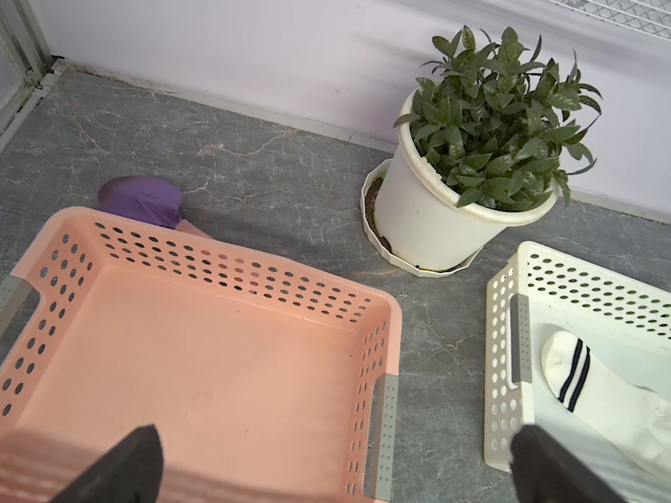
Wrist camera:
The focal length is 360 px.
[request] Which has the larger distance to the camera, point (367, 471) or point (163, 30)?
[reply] Point (163, 30).
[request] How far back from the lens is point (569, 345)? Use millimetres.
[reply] Approximately 428 millimeters.
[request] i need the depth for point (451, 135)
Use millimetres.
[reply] Approximately 317 millimeters.
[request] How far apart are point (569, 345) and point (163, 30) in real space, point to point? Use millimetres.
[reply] Approximately 605 millimeters.
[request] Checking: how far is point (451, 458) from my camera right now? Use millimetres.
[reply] Approximately 357 millimeters.
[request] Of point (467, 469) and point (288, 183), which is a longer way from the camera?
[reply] Point (288, 183).
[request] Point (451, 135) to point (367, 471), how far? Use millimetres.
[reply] Approximately 267 millimeters.
